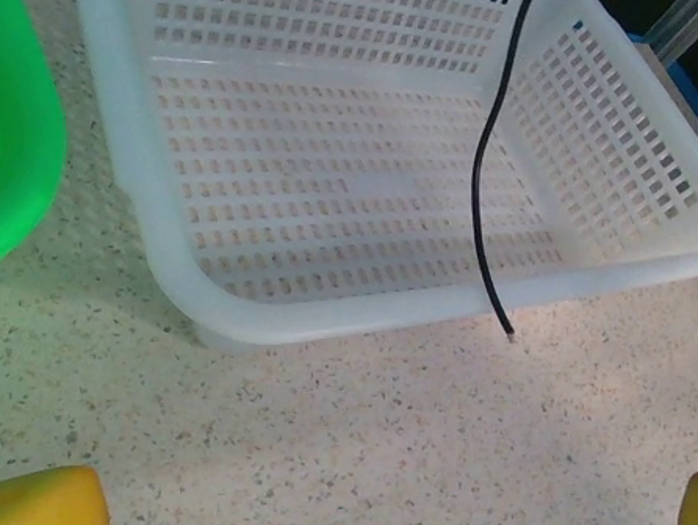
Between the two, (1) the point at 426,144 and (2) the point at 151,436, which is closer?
(2) the point at 151,436

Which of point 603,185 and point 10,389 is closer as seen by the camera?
point 10,389

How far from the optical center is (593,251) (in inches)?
17.16

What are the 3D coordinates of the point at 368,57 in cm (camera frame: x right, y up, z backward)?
(1.4, 14.4, -43.3)

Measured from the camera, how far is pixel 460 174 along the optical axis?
0.426 meters

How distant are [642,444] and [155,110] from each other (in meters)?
0.356

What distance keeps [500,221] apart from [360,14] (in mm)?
168

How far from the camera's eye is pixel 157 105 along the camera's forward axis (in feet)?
1.176

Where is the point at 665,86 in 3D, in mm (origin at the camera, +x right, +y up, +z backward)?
(364, 201, -682)

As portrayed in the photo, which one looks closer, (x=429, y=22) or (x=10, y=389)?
(x=10, y=389)

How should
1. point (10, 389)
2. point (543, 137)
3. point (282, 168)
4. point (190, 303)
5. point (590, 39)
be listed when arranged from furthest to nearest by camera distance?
point (543, 137) > point (590, 39) > point (282, 168) > point (10, 389) > point (190, 303)

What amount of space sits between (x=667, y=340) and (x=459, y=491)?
225 mm

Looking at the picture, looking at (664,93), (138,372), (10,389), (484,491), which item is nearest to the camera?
(10,389)

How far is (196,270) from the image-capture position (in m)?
0.193

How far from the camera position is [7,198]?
192 mm

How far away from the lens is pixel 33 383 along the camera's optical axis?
0.257 meters

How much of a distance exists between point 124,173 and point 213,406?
4.79 inches

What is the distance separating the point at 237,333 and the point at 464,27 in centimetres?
34.4

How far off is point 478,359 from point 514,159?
182 mm

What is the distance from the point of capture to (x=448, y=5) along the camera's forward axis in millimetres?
427

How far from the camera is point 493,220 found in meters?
0.415

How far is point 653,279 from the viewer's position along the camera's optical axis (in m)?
0.291

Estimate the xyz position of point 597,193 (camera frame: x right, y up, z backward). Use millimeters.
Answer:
(183, 51, -440)
